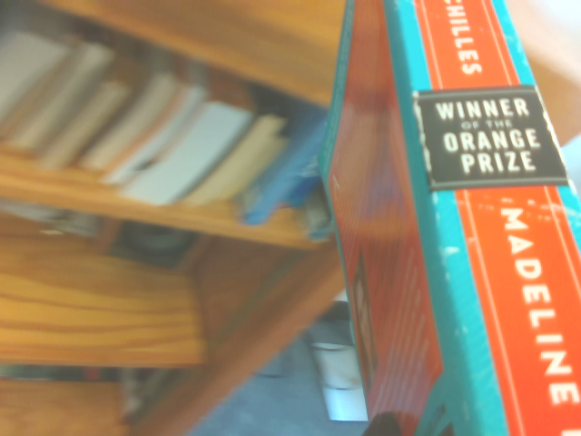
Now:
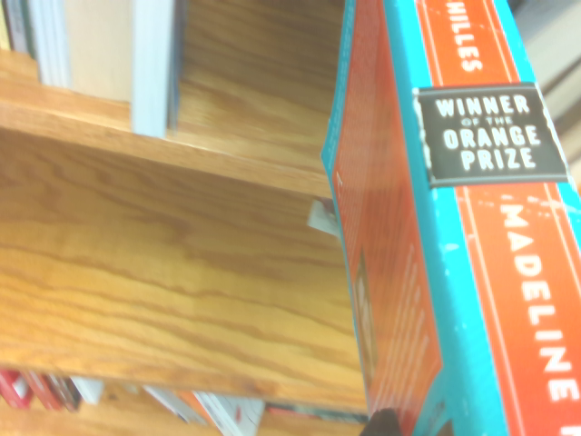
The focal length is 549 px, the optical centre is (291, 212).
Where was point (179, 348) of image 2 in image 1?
out of view
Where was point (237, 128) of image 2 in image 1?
out of view
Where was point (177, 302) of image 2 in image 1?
out of view
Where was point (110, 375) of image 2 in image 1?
out of view
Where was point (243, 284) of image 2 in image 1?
out of view
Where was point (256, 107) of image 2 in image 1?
out of view
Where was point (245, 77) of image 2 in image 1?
out of view
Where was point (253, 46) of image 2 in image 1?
out of view
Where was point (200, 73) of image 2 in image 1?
out of view
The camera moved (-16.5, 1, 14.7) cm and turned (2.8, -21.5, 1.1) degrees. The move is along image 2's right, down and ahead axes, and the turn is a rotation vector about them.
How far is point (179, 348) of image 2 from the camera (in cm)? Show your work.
Same point in image 1: out of view, so can't triangulate
Depth by eye ≈ 60.1 cm
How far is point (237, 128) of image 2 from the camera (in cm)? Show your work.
Same point in image 1: out of view, so can't triangulate
Depth by eye ≈ 33.4 cm
